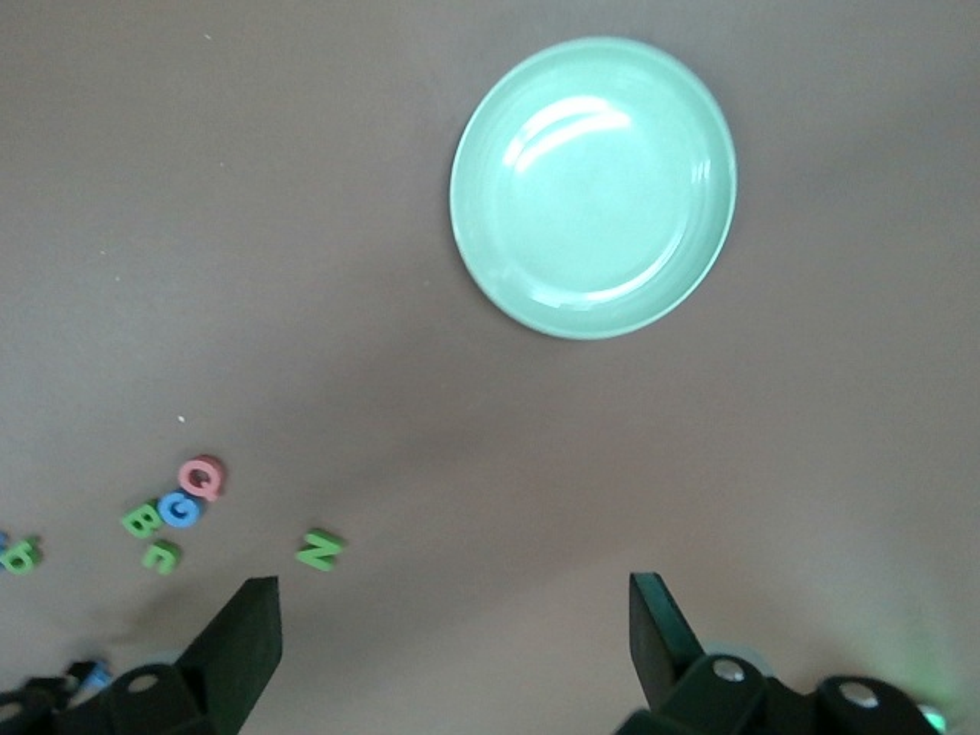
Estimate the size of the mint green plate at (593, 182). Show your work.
Real size ≈ 19.9 cm
Edges: (593, 39), (593, 337)
Size in the image = 337 − 39 = 298 px
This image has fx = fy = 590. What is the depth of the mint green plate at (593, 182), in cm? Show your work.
Distance = focal length × real size / size in the image = 590 × 19.9 / 298 = 39.4 cm
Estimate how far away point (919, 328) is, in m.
0.464
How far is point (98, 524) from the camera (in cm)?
49.9
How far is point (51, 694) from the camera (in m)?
0.513
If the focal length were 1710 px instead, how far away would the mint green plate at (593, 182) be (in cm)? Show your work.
Distance = focal length × real size / size in the image = 1710 × 19.9 / 298 = 114.2 cm
